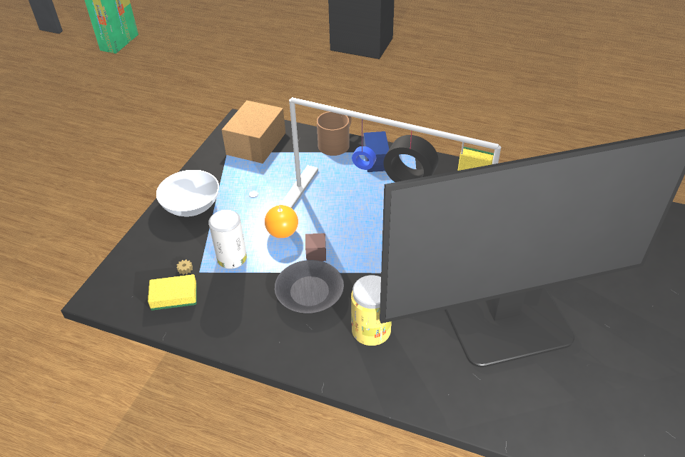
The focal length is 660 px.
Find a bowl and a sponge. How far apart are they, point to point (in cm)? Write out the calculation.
Bowl: pixel (188, 192), depth ≈ 160.5 cm
Sponge: pixel (172, 292), depth ≈ 135.1 cm
Difference in the image plane ≈ 22.1 cm
Depth difference = 160.5 − 135.1 = 25.4 cm
Distance = √(difference in the image plane² + depth difference²) = √(22.1² + 25.4²) = 33.7 cm
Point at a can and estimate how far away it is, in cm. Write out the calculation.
Location: (227, 238)
Edge pixels: (222, 210), (233, 267)
Span in the image = √((233 − 222)² + (267 − 210)²) = 58 px
True span ≈ 13.0 cm
Distance from the camera = focal length × true span ÷ span in the image = 660 × 13.0 ÷ 58 = 147.9 cm
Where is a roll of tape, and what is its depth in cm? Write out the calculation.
Location: (416, 151)
Edge pixels: (383, 161), (436, 152)
Span in the image = √((436 − 383)² + (161 − 152)²) = 54 px
True span ≈ 11.6 cm
Distance from the camera = focal length × true span ÷ span in the image = 660 × 11.6 ÷ 54 = 141.8 cm
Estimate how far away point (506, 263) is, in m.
1.169
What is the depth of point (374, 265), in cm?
143.1
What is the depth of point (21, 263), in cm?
233.4
